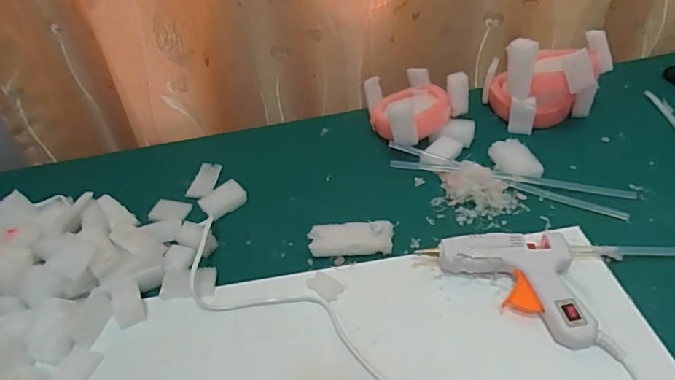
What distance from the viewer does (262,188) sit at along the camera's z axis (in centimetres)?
60.9

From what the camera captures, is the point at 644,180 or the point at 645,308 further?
the point at 644,180

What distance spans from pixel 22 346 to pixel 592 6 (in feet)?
2.604

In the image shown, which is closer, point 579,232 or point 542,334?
point 542,334

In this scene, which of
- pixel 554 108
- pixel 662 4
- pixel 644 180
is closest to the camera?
pixel 644 180

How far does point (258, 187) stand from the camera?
60.9 cm

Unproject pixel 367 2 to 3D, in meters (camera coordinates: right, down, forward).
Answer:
(0.042, -0.259, 0.686)

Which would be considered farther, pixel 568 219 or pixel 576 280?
pixel 568 219

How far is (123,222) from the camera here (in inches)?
21.86

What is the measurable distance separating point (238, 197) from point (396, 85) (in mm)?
338

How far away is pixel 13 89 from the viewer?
0.674 m

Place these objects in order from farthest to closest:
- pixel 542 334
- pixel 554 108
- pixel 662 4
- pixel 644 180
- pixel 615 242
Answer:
pixel 662 4 → pixel 554 108 → pixel 644 180 → pixel 615 242 → pixel 542 334

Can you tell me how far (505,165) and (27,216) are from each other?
0.552 m

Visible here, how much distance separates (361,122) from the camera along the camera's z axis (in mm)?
685

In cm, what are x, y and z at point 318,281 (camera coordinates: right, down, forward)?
(-1.8, 8.9, 48.6)

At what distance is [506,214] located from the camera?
0.547 meters

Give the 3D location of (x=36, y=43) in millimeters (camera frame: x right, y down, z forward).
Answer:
(-413, -201, 679)

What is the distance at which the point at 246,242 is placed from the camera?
0.547 metres

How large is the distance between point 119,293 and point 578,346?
408 millimetres

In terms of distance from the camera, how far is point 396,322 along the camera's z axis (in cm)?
44.7

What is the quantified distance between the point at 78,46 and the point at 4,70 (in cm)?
10.2

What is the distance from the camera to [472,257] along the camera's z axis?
0.459 m

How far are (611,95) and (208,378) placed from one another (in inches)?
24.79
